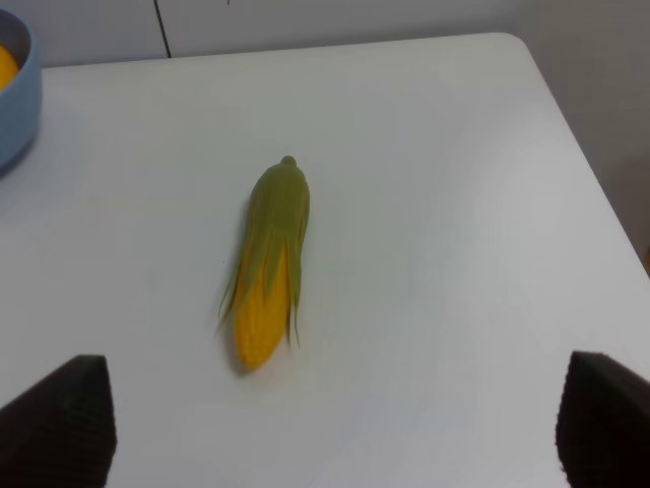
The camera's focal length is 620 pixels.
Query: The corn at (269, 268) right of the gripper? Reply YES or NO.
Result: NO
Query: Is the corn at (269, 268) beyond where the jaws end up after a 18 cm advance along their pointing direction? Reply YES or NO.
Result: YES
